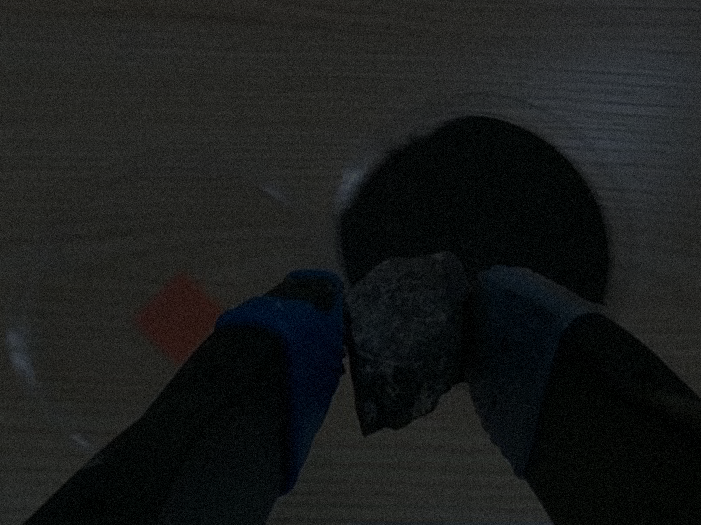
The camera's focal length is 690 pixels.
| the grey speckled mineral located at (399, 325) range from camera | 0.134m. |
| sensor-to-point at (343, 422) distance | 0.199m. |
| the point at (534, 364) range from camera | 0.118m. |
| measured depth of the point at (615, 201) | 0.224m. |
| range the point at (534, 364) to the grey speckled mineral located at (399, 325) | 0.028m. |
